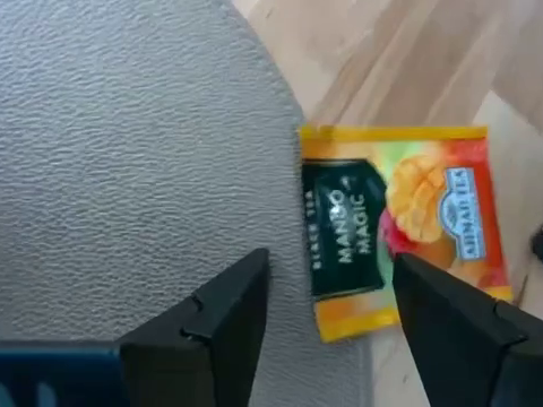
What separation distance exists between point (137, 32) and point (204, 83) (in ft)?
0.08

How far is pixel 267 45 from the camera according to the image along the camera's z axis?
117 mm

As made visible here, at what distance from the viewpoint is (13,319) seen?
0.10 m

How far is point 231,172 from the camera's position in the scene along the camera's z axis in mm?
111

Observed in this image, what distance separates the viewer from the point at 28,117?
101 mm

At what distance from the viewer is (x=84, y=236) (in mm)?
101

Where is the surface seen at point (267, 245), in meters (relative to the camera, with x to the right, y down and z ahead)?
(-0.001, 0.013, 0.111)

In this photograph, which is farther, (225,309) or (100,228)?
(100,228)

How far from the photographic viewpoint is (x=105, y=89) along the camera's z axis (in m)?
0.11

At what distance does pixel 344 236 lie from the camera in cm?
11.6

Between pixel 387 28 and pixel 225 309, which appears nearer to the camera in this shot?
pixel 225 309

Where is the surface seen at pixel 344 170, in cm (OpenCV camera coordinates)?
(2.4, -1.1, 11.8)

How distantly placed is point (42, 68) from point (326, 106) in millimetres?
81

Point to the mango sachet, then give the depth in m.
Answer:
(404, 226), 0.120 m

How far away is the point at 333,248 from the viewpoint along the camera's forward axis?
0.11 meters

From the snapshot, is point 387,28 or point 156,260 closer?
point 156,260

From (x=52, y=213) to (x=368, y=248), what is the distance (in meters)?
0.09
